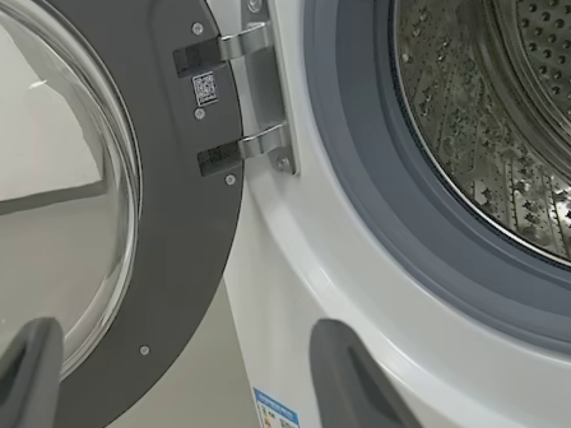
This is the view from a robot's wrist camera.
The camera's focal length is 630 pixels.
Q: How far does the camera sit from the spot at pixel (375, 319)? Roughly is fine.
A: Around 47 centimeters.
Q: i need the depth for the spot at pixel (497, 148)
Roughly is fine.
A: Around 58 centimeters.
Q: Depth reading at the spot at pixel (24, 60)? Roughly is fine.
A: Around 35 centimeters.
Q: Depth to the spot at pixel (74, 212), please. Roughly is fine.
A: Around 39 centimeters.
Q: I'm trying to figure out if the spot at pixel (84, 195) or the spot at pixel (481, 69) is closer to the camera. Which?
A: The spot at pixel (84, 195).
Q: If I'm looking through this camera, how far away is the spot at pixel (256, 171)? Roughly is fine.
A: Around 48 centimeters.
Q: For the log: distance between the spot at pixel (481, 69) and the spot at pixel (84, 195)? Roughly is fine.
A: Around 38 centimeters.
